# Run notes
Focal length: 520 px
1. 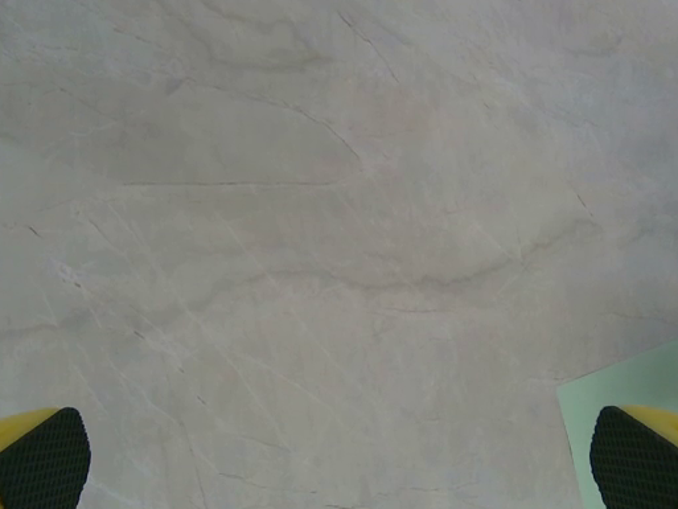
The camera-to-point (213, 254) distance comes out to 237 millimeters.
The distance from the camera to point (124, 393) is 215 millimeters.
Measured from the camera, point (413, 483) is 264 millimeters away.
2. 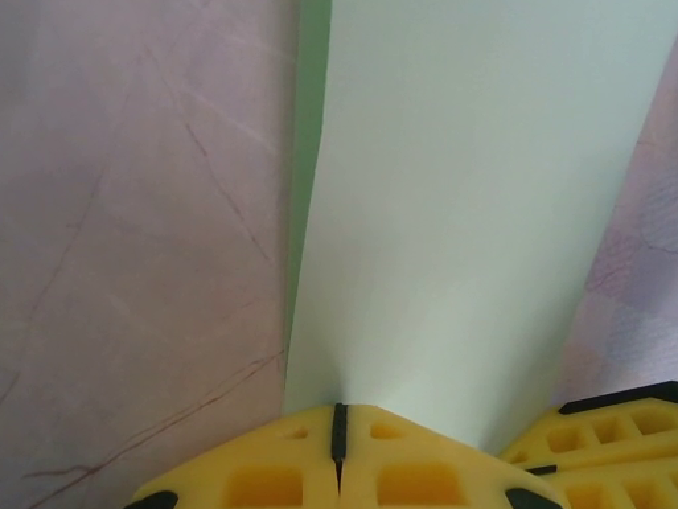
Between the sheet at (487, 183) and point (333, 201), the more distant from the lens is the sheet at (487, 183).
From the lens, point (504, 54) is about 84 millimeters away.
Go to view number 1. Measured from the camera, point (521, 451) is 294 millimeters away.
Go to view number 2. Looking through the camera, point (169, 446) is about 72 millimeters away.
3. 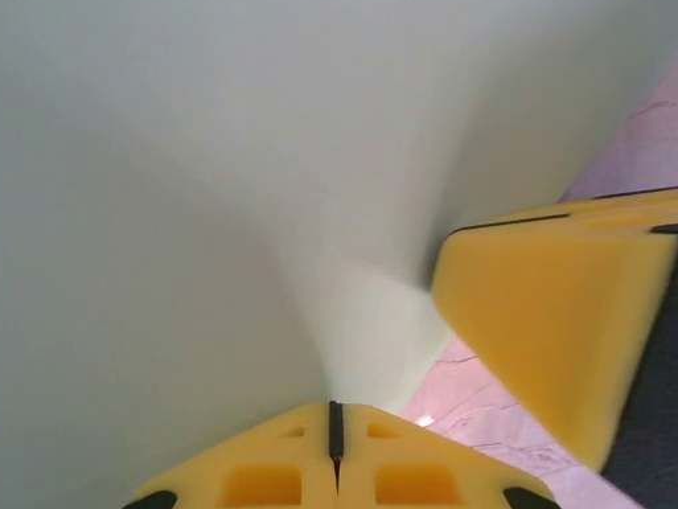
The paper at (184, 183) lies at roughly 68 millimeters from the camera.
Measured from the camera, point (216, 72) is 66 millimeters away.
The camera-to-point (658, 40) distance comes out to 121 millimeters.
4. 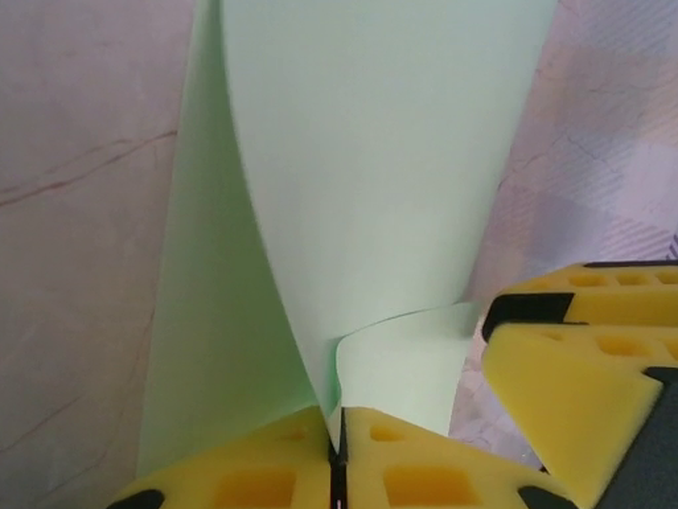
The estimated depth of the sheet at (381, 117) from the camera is 91 millimeters.
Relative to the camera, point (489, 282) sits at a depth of 159 millimeters.
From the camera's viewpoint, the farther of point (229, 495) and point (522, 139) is point (522, 139).
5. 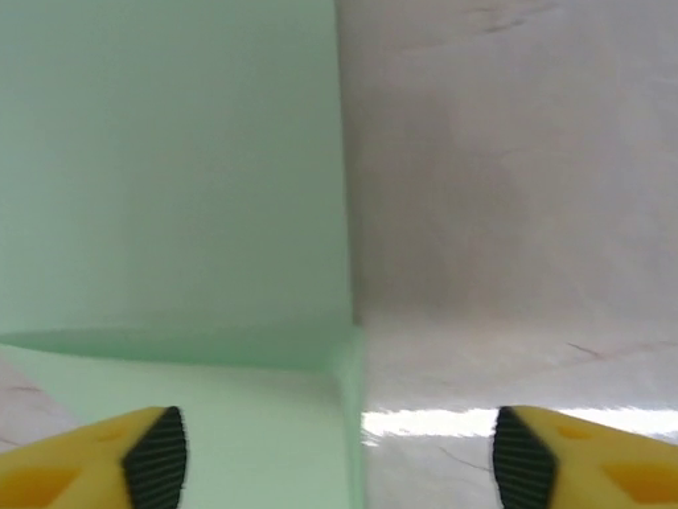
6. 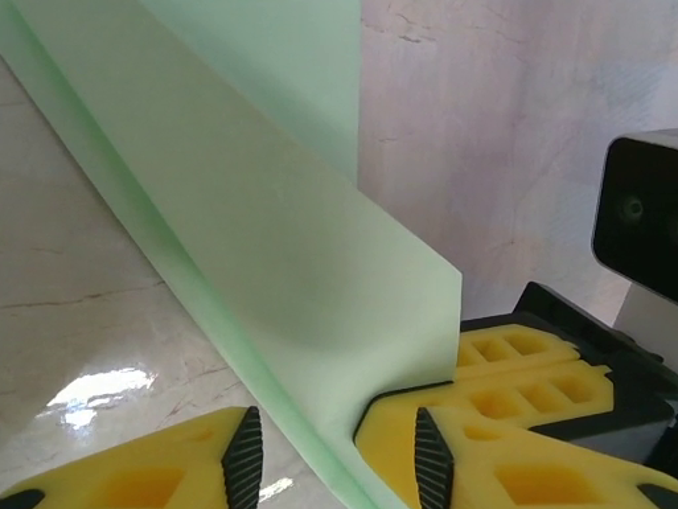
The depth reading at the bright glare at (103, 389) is 99 millimeters.
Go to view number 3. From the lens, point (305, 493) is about 64 millimeters away.
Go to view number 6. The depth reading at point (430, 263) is 111 millimeters.
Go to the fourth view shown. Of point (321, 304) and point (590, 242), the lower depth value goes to point (321, 304).
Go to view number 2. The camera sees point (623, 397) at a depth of 155 millimeters.
